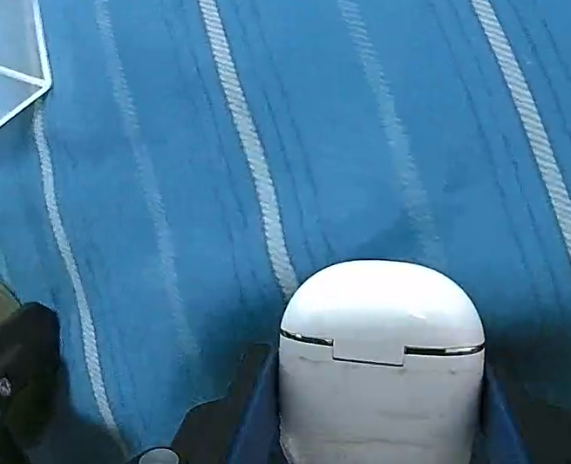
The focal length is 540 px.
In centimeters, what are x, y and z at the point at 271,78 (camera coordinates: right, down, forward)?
(-0.4, -3.8, 12.8)

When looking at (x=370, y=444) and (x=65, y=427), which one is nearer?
(x=370, y=444)

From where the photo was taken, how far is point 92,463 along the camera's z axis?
0.490 ft

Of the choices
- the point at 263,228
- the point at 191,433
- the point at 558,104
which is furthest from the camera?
the point at 263,228

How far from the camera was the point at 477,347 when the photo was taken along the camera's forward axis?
9.7 cm

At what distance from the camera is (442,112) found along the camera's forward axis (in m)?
0.115

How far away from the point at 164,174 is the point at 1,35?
0.092m

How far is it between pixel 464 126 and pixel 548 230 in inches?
1.20

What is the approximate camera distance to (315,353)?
10.4 centimetres

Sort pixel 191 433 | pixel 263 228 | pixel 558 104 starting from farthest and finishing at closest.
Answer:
pixel 263 228 → pixel 558 104 → pixel 191 433

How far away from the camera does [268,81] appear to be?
0.128m

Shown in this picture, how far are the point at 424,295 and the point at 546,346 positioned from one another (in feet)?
0.118

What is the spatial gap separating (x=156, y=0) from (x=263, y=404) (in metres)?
0.111

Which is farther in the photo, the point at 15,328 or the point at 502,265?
the point at 15,328

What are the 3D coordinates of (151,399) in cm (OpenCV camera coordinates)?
(-3.8, 4.6, 14.1)

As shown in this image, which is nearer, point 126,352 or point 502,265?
point 502,265

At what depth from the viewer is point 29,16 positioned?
15.7cm

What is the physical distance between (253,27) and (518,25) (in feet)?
0.215

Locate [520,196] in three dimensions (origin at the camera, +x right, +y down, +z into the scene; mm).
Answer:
(51, -8, 110)

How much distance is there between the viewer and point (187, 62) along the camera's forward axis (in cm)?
13.5

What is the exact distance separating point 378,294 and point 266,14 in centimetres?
7.6

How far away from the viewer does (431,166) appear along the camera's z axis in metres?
0.116

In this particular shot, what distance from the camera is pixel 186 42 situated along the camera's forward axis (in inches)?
5.34
